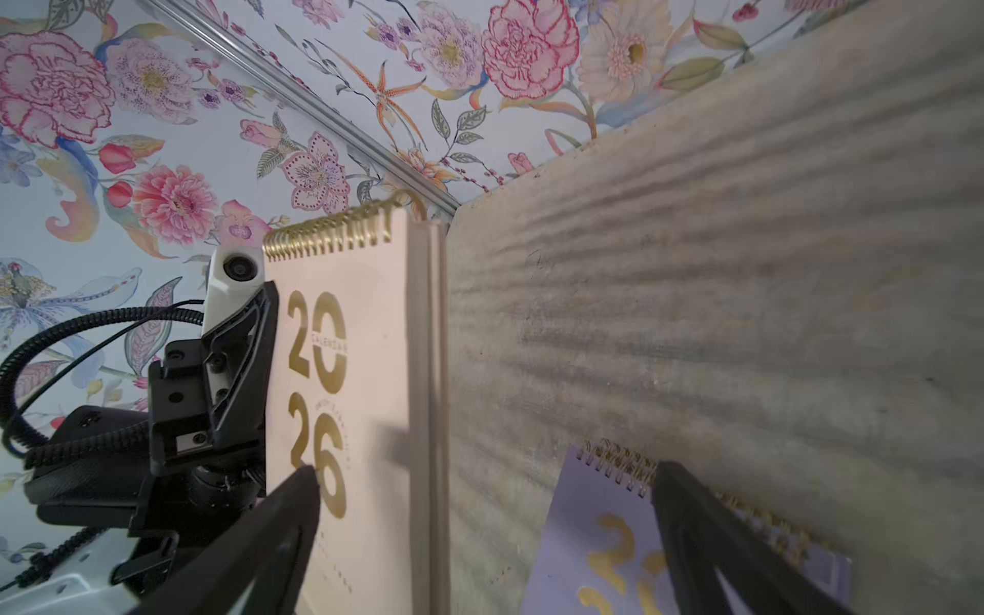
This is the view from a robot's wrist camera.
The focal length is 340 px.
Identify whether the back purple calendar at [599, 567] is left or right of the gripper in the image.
right
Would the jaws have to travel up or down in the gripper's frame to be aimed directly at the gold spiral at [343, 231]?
up
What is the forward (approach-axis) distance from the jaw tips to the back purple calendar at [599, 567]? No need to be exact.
around 6 cm
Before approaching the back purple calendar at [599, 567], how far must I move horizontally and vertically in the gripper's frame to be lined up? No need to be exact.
8 cm to the right, 16 cm down
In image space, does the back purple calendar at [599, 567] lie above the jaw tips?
no
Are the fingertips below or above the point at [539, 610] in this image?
above
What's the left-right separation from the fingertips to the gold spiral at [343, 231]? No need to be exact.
5 cm to the left
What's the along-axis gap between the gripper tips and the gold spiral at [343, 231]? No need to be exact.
around 5 cm
